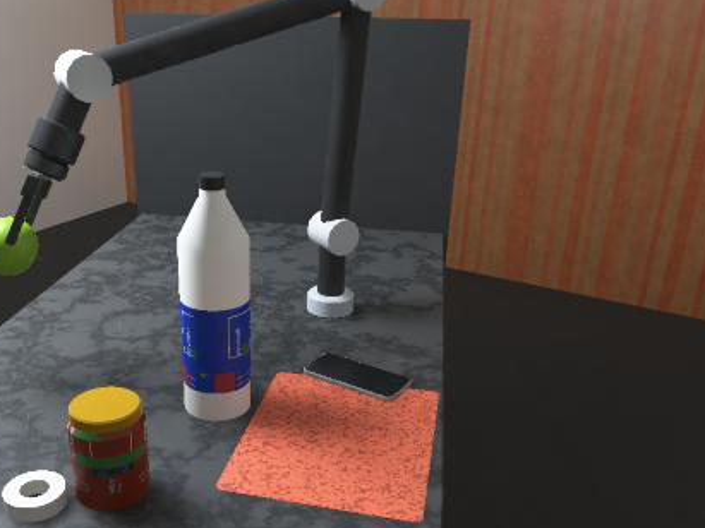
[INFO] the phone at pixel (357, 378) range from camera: 108.3 cm.
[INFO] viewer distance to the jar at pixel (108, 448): 75.6 cm.
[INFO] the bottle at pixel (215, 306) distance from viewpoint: 91.7 cm.
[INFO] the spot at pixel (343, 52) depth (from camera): 117.2 cm.
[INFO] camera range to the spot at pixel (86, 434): 75.4 cm.
